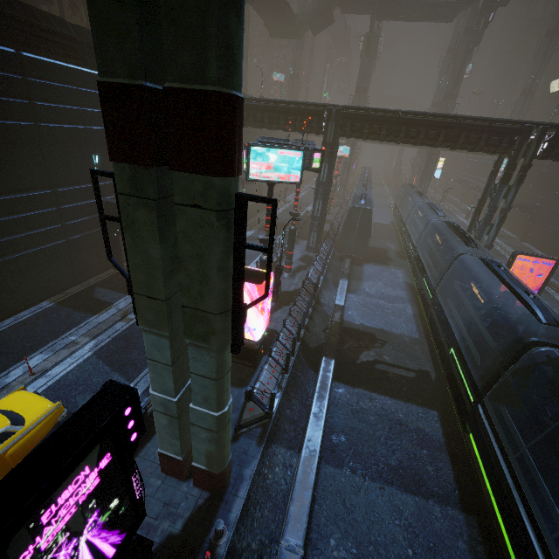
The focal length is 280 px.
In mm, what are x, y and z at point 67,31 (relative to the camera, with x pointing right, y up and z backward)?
(-11249, 13197, -14844)

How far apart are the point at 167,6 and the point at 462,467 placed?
15749 mm

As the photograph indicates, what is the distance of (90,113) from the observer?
16.2 metres

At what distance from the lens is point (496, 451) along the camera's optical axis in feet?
28.0

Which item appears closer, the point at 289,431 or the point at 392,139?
the point at 289,431

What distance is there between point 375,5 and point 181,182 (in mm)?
59737

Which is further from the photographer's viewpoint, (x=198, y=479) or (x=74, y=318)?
(x=74, y=318)

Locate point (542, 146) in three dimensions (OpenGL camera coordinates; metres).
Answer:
(18.02, 9.11, -19.12)

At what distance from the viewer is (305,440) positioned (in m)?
10.6

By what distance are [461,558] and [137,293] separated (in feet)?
39.8

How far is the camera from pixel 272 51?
79312mm

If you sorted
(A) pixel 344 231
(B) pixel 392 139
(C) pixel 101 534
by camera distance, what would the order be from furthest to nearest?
(A) pixel 344 231 > (B) pixel 392 139 > (C) pixel 101 534

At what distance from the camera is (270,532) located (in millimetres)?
8508

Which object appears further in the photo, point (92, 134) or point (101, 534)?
point (92, 134)

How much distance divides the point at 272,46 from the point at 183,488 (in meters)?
101

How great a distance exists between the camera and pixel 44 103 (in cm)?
1395

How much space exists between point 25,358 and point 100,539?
989 centimetres

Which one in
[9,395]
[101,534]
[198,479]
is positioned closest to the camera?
[101,534]

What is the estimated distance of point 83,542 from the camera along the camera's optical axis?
408cm

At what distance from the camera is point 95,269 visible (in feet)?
62.7

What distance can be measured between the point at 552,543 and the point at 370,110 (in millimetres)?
24230

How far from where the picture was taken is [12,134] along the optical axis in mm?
12938

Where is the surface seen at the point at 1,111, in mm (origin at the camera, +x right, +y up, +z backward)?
(-12309, 7440, -12367)
